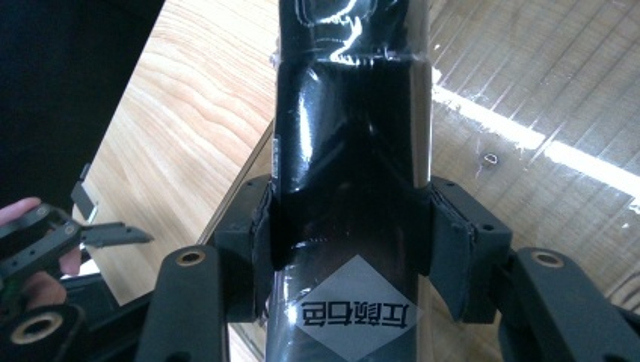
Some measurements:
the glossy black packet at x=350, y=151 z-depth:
0.078m.
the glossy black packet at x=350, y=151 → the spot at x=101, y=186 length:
0.363m.
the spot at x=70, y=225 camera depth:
0.214m.
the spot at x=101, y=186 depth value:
0.349m.
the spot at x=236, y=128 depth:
0.261m.
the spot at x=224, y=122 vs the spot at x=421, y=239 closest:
The spot at x=421, y=239.
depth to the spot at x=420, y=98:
0.078m.
